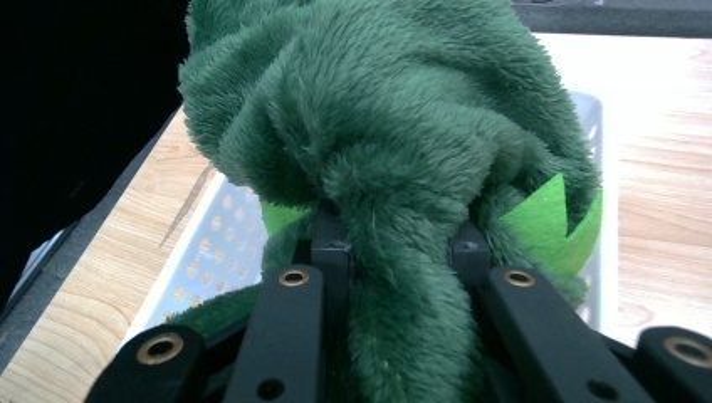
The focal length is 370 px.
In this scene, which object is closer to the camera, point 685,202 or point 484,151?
point 484,151

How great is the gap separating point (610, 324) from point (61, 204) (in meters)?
1.149

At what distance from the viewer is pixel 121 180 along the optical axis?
1043 mm

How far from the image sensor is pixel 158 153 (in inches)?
13.93

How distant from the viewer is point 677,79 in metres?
0.289

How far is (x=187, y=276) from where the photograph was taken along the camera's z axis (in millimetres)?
203

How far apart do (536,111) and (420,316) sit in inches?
2.26

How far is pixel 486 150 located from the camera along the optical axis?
0.256ft

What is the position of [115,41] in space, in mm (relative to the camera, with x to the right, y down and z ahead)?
(-612, -407, 922)

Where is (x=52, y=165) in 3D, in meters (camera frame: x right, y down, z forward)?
(-0.725, -0.086, 0.868)

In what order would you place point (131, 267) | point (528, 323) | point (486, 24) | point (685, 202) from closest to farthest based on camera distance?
1. point (528, 323)
2. point (486, 24)
3. point (685, 202)
4. point (131, 267)

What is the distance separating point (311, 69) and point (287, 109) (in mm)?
10

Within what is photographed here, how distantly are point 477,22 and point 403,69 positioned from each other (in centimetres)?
2.2

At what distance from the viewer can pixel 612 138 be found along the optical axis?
18.6 centimetres

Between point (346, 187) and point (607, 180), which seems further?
point (607, 180)

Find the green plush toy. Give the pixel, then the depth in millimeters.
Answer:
[395, 143], 76 millimeters

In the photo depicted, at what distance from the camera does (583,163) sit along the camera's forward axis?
3.65 inches

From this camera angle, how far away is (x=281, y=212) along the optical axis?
0.106 m
